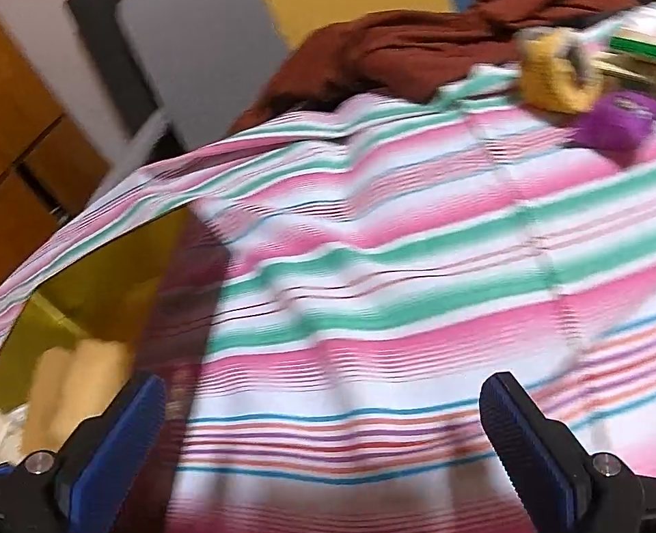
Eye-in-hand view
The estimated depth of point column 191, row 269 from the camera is 26.1 cm.
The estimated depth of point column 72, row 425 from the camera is 17.8 cm.
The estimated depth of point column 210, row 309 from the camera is 26.8 cm.
